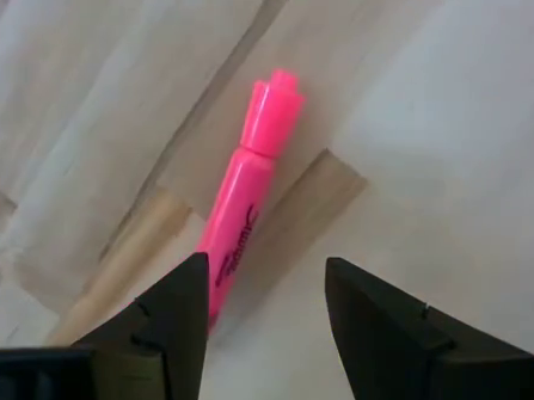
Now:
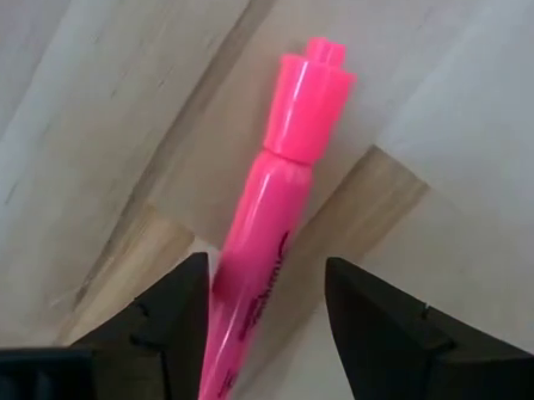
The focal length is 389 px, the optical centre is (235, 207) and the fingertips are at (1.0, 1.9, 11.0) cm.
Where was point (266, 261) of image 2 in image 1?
[238, 226]
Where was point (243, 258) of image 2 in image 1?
[222, 224]
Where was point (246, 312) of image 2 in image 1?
[221, 265]
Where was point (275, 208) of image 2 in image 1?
[245, 187]
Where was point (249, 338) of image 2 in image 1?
[224, 286]
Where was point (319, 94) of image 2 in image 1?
[277, 109]
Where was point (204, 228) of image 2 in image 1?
[198, 205]
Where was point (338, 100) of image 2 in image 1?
[293, 114]
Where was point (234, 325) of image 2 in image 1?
[214, 273]
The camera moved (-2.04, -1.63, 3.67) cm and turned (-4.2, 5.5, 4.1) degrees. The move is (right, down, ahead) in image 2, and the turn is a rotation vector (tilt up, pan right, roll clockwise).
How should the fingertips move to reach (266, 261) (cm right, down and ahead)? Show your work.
In image 1: (238, 226)
Lens distortion: small
Without the rotation = (238, 226) rotated by (4.2, -5.5, -4.1) degrees = (201, 199)
Parallax in x = 201 − 266 = -65 px
Pixels from centre = 201 − 235 = -34 px
Depth = (focal length × move right − pixels from centre × move ahead) ÷ parallax = (389 × (-2.04) − (-34) × 3.67) ÷ (-65) = (-793.56 − (-124.78)) ÷ (-65) = -668.78 ÷ (-65) = 10.3 cm
Right of the camera = (x − centre x) × depth ÷ focal length = (266 − 235) × 10.3 ÷ 389 = 0.8 cm
Down from the camera = (y − centre y) × depth ÷ focal length = (261 − 207) × 10.3 ÷ 389 = 1.4 cm
Offset = (right, down, depth) − fingertips = (0.8, 1.4, 10.3) − (1.0, 1.9, 11.0) = (-0.2, -0.5, -0.7) cm
Is that point where the fingertips would close? yes
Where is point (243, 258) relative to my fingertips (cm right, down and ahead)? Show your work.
In image 1: (222, 224)
Lens distortion: small
Without the rotation = (222, 224) rotated by (4.2, -5.5, -4.1) degrees = (185, 198)
Parallax in y = 198 − 258 = -60 px
Pixels from centre = 198 − 207 = -9 px
Depth = (focal length × move down − pixels from centre × move ahead) ÷ parallax = (389 × (-1.63) − (-9) × 3.67) ÷ (-60) = (-634.07 − (-33.03)) ÷ (-60) = -601.04 ÷ (-60) = 10.0 cm
Right of the camera = (x − centre x) × depth ÷ focal length = (243 − 235) × 10.0 ÷ 389 = 0.2 cm
Down from the camera = (y − centre y) × depth ÷ focal length = (258 − 207) × 10.0 ÷ 389 = 1.3 cm
Offset = (right, down, depth) − fingertips = (0.2, 1.3, 10.0) − (1.0, 1.9, 11.0) = (-0.8, -0.6, -1.0) cm
Is that point where the fingertips would close? yes
